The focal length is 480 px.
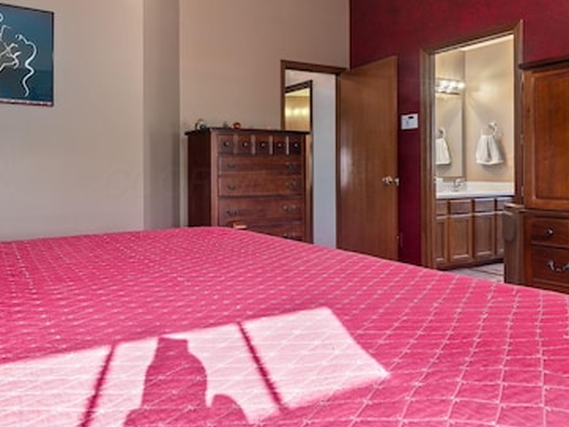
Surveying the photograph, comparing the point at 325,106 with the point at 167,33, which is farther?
the point at 325,106

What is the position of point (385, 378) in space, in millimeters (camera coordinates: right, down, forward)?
(130, 222, 701)

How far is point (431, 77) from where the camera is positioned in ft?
14.0

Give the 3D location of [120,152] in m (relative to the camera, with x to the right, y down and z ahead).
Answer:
(-1.15, -0.43, 3.20)

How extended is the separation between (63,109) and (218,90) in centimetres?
135

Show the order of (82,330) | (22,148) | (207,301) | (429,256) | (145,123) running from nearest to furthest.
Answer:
(82,330) < (207,301) < (22,148) < (145,123) < (429,256)

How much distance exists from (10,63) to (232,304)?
257cm

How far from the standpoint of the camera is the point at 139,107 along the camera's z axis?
129 inches

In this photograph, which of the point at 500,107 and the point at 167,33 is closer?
the point at 167,33

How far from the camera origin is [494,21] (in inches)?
151

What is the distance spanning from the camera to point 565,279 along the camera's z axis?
9.78 feet

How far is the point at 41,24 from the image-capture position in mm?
2802

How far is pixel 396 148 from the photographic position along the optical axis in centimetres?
443

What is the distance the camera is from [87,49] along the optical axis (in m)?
3.01

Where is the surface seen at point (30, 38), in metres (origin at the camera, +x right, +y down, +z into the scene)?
(-1.60, -1.11, 2.77)

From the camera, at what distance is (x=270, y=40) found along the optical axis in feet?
13.9

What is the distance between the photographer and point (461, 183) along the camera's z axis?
19.8 ft

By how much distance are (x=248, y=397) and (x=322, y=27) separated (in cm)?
446

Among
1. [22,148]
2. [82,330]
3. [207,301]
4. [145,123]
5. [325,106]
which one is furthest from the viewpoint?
[325,106]

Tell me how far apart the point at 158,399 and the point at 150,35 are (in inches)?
127

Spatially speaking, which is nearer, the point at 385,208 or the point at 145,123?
the point at 145,123

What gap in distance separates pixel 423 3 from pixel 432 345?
13.3 ft

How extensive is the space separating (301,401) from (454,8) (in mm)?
4107
